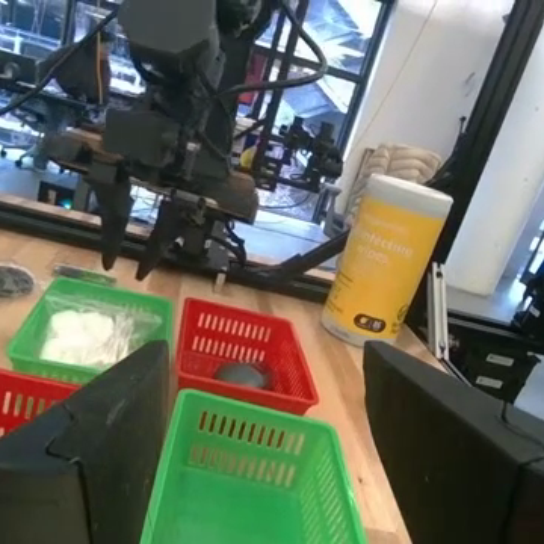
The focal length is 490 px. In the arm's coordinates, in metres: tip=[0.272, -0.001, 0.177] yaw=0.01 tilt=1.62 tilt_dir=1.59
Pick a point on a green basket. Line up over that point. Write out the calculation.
Green basket: at (251, 488)
Where the gripper would land: below the image
Gap right in the image ≈ 0.053 m
Gap up in the image ≈ 0.188 m
Image right, in the arm's axes = (cos(yaw), sin(yaw)) = (cos(0.01), sin(0.01)) = (1.000, 0.010)
Image up, in the arm's axes = (-sin(yaw), cos(yaw)) = (-0.010, 1.000)
Move = gap right × image right + gap up × image up = 0.053 × (1.000, 0.010) + 0.188 × (-0.010, 1.000) = (0.051, 0.189) m
New position = tip + move = (0.272, -0.001) + (0.051, 0.189) = (0.323, 0.188) m
Length of the move = √(0.051² + 0.189²) = 0.196 m
Already lined up (within 0.02 m)? 0.196 ≥ 0.02, so no
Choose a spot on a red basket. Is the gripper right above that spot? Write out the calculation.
Red basket: at (228, 334)
Where the gripper would land: below the image
Gap right in the image ≈ 0.028 m
Gap up in the image ≈ 0.370 m
Image right, in the arm's axes = (cos(yaw), sin(yaw)) = (cos(0.01), sin(0.01)) = (1.000, 0.010)
Image up, in the arm's axes = (-sin(yaw), cos(yaw)) = (-0.010, 1.000)
Move = gap right × image right + gap up × image up = 0.028 × (1.000, 0.010) + 0.370 × (-0.010, 1.000) = (0.024, 0.370) m
New position = tip + move = (0.272, -0.001) + (0.024, 0.370) = (0.296, 0.369) m
Length of the move = √(0.024² + 0.370²) = 0.371 m
Lined up (within 0.02 m)? 0.371 ≥ 0.02, so no
